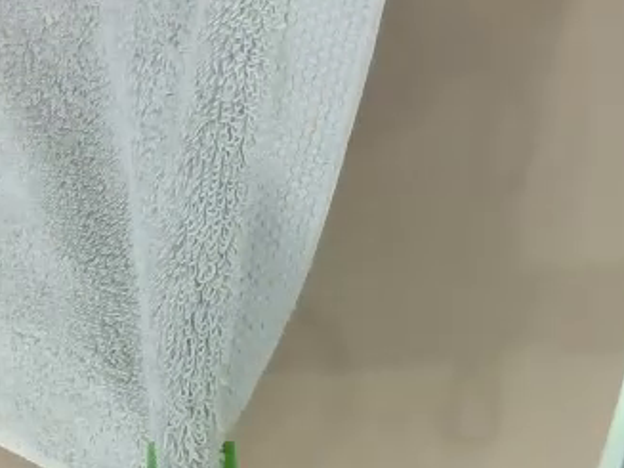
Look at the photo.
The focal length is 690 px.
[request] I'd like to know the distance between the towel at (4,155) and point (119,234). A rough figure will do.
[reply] Roughly 49 millimeters
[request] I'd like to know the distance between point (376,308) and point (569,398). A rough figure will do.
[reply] Roughly 89 millimeters
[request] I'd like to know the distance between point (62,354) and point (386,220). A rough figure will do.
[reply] Roughly 127 millimeters
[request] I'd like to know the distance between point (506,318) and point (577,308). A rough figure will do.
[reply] Roughly 29 millimeters
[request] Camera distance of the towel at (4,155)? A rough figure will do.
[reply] Roughly 222 millimeters
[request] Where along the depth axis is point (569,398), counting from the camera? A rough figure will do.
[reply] Roughly 258 millimeters
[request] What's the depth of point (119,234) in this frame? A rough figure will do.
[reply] Roughly 229 millimeters
